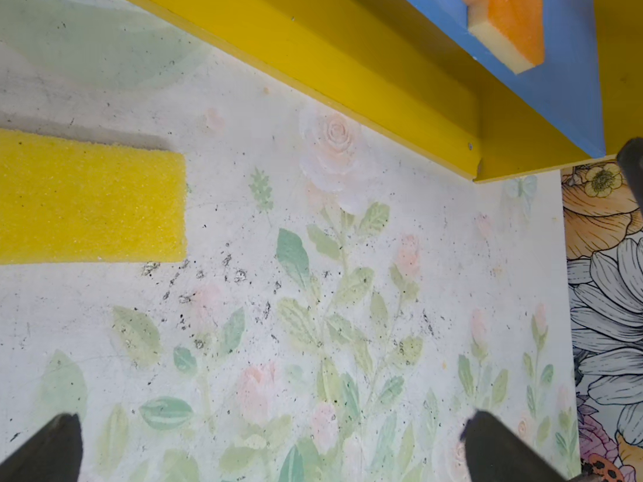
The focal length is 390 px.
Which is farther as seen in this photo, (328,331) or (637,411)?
(637,411)

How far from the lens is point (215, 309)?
0.288 m

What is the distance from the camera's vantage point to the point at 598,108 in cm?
45.7

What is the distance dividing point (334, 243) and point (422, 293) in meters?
0.142

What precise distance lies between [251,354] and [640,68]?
479 mm

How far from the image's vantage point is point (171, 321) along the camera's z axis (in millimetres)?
265

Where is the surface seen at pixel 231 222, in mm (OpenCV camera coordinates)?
(-72, -14, 302)

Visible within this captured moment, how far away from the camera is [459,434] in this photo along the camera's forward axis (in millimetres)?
491

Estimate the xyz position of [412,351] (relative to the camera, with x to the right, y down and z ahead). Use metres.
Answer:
(0.093, 0.108, 0.442)

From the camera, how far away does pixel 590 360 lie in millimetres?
794

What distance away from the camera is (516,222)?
63.9 centimetres

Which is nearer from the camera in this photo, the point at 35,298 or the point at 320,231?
the point at 35,298

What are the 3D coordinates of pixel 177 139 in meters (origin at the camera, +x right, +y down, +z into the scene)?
(-0.107, -0.070, 0.276)

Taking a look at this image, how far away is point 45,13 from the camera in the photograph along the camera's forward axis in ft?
0.723

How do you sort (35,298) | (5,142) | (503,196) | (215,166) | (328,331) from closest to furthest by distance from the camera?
(5,142), (35,298), (215,166), (328,331), (503,196)

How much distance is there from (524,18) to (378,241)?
214mm

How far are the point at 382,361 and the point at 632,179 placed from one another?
9.68 inches

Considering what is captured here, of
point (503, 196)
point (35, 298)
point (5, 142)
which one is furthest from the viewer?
point (503, 196)

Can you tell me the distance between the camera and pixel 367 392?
0.392 meters

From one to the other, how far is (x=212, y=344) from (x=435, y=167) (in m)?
0.344

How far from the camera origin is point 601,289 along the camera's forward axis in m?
0.791

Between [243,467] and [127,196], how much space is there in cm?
20.2

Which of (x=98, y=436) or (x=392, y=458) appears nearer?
(x=98, y=436)
